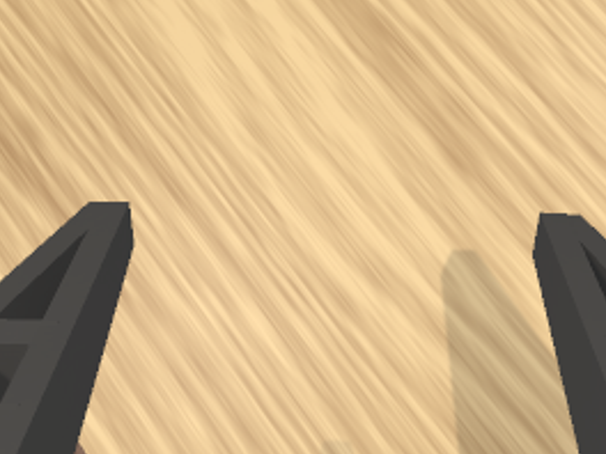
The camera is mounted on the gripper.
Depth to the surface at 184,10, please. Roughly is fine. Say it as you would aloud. nine inches
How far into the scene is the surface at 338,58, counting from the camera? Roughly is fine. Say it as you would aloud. nine inches
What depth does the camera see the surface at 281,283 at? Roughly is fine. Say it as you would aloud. nine inches
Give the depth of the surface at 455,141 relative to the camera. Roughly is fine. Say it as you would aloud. eight inches
